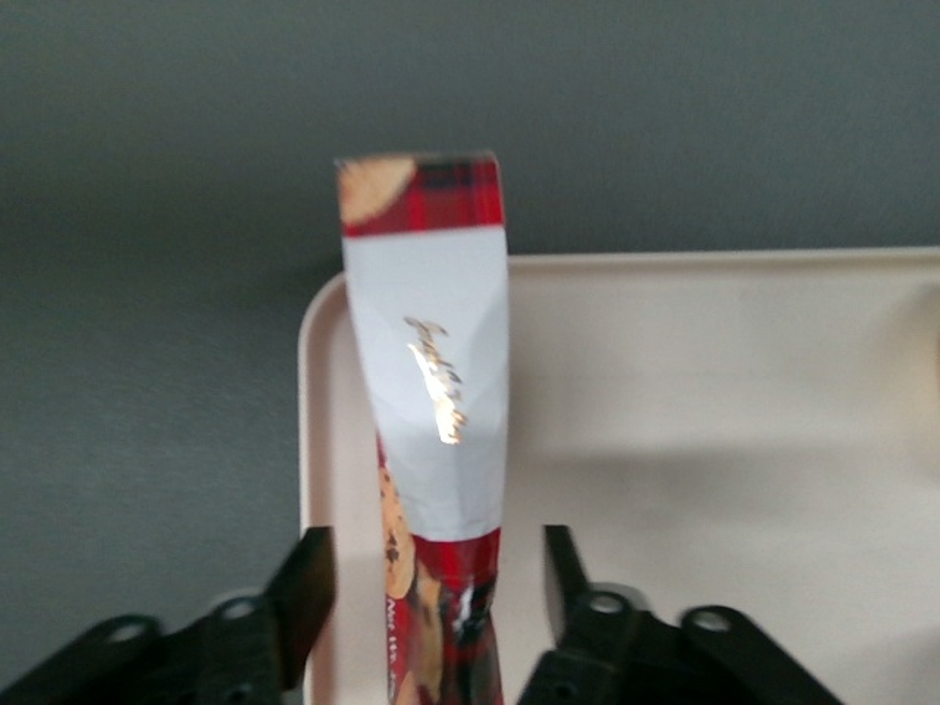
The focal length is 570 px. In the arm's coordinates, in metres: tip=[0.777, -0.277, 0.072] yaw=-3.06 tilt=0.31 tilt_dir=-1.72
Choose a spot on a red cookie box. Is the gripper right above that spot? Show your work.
Red cookie box: pixel (436, 384)
Where the gripper would land: (431, 542)
Offset right in the image ≈ 0.000 m
Offset up in the image ≈ 0.042 m
Image right, in the arm's axes = (cos(yaw), sin(yaw)) = (cos(-3.06), sin(-3.06)) = (-0.997, -0.082)
Image up, in the arm's axes = (-sin(yaw), cos(yaw)) = (0.082, -0.997)
Move = offset right * image right + offset up * image up = 0.000 * (-0.997, -0.082) + 0.042 * (0.082, -0.997) = (0.003, -0.042) m
Target = tip + move = (0.777, -0.277) + (0.003, -0.042) = (0.780, -0.319) m
Length of the move = sqrt(0.003^2 + (-0.042)^2) = 0.042 m
Lined up (within 0.02 m)? 0.042 >= 0.02, so no
